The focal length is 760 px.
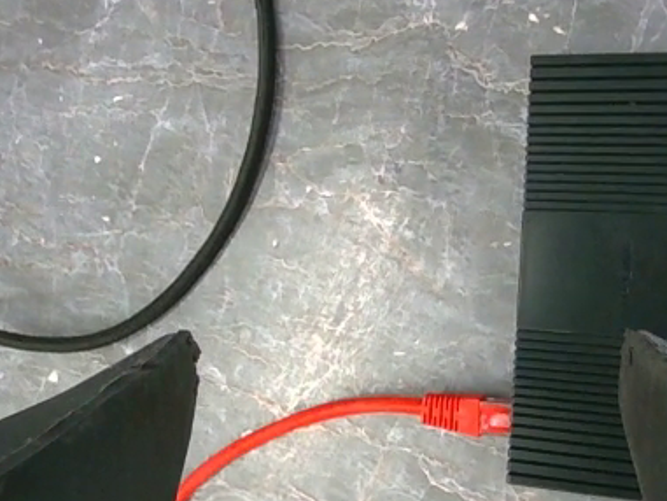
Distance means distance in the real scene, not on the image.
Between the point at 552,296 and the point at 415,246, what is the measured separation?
6.2 cm

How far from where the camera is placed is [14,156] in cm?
35.6

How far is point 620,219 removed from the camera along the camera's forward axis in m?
0.228

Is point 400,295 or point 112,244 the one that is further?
point 112,244

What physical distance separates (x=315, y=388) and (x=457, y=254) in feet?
0.250

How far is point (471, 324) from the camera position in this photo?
272 millimetres

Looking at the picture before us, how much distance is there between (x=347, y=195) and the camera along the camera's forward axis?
0.959 ft

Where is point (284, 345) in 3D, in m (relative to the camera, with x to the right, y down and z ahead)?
(-0.018, 0.038, 0.300)

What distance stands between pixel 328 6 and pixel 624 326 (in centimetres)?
16.6

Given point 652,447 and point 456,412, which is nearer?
point 652,447

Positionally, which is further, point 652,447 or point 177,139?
point 177,139

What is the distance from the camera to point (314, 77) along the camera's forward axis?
0.982ft

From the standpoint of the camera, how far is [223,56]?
1.036 feet

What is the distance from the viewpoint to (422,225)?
0.919ft

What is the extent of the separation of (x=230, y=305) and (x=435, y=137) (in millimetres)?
106

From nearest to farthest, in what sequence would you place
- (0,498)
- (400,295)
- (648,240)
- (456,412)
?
1. (0,498)
2. (648,240)
3. (456,412)
4. (400,295)

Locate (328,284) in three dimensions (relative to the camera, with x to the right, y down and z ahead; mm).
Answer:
(-1, 13, 294)

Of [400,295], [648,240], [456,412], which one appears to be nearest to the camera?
[648,240]

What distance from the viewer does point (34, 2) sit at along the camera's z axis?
1.163ft

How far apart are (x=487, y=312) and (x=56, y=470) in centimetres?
19.7

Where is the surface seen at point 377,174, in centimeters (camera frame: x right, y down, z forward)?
(1.7, -2.9, 28.8)

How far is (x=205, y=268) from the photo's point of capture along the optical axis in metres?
0.314

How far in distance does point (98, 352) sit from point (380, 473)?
0.441 ft
